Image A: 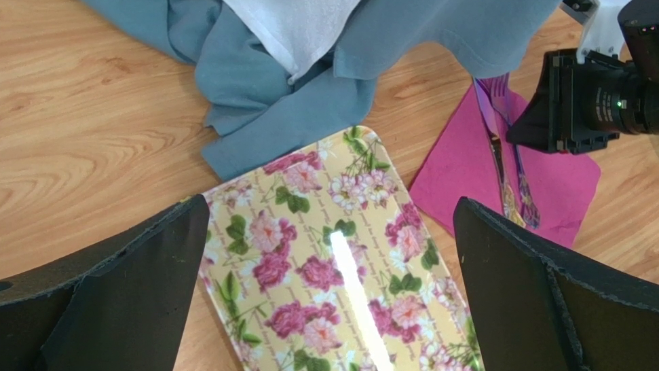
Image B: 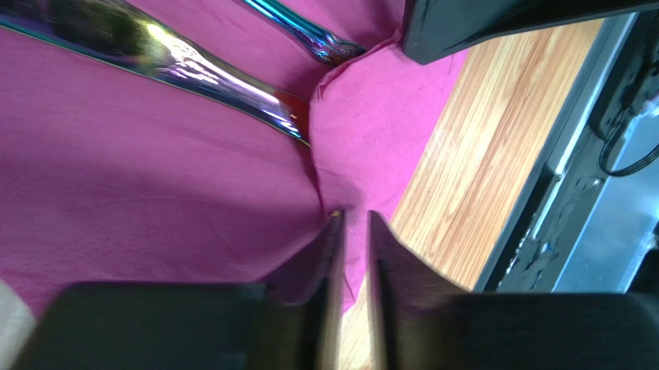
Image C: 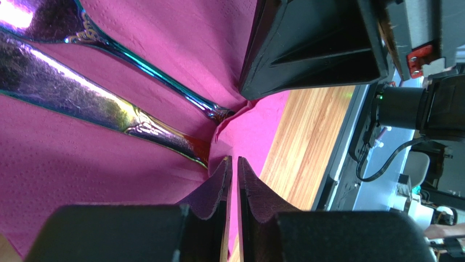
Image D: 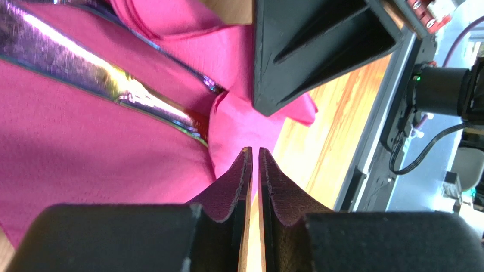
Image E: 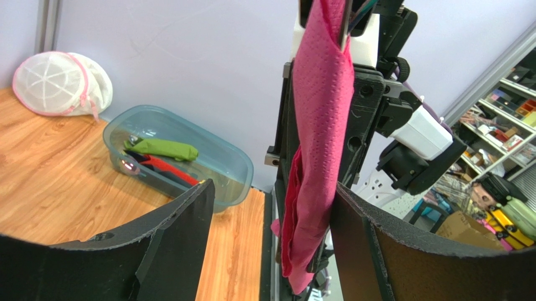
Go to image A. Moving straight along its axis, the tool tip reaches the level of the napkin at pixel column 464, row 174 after 22.0 centimetres.
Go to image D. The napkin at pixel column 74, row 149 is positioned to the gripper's left.
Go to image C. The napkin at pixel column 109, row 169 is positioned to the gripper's left.
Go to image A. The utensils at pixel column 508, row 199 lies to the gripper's right.
